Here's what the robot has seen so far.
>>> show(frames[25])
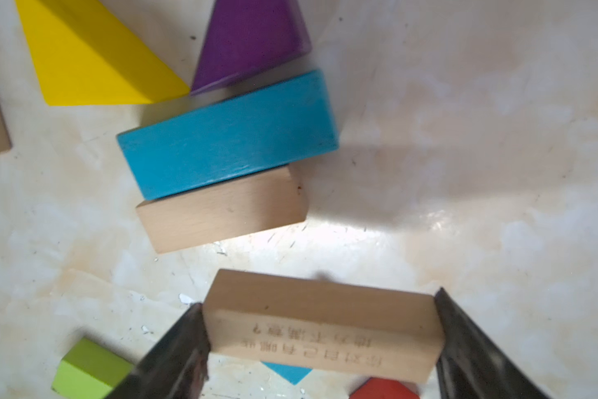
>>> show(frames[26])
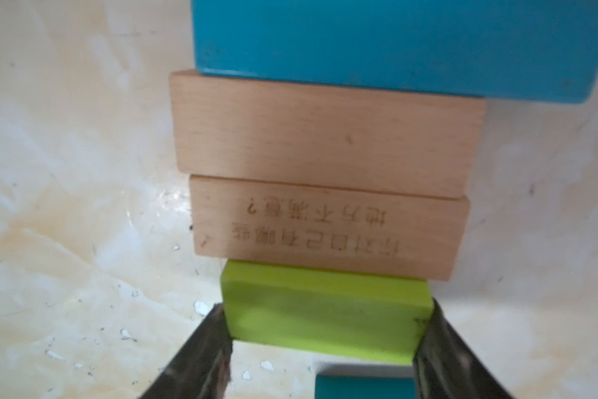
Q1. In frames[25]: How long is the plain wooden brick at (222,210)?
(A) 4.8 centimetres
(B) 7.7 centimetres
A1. B

